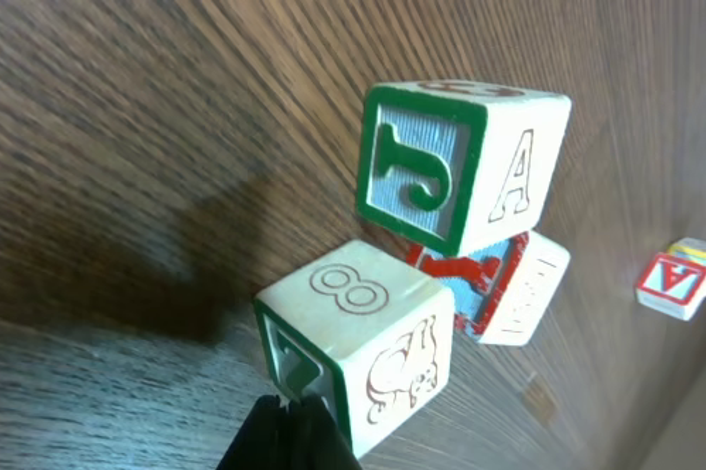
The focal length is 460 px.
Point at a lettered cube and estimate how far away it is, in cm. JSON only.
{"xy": [354, 317], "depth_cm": 9.1}
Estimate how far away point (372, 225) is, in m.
0.117
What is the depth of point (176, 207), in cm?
8.2
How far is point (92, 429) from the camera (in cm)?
9.0
